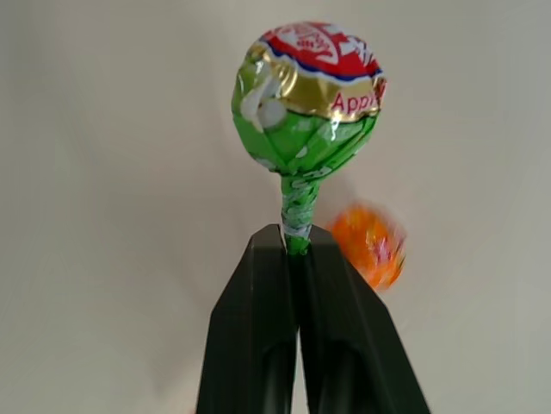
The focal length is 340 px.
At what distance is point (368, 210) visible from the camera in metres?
0.125

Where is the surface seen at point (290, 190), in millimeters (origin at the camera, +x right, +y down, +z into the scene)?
(4, -3, 68)

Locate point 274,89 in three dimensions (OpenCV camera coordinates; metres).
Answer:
(0.001, -0.021, 0.062)

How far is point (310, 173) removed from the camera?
0.065 meters

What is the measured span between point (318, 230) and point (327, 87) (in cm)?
3.4

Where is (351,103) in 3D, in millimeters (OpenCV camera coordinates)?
(15, -19, 62)

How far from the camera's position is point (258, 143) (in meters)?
0.064

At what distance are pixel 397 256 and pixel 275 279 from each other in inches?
2.77

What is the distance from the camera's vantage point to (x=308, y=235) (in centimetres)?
7.5

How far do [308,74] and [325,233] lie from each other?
3.6 cm

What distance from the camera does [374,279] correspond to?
0.386 feet

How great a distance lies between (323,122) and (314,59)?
0.039ft

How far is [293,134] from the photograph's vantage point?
62 mm

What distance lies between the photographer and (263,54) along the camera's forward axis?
0.209ft

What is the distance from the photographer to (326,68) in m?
0.062

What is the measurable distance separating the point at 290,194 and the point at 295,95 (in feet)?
0.063

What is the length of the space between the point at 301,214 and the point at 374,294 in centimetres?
2.2

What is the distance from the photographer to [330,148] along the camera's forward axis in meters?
0.063
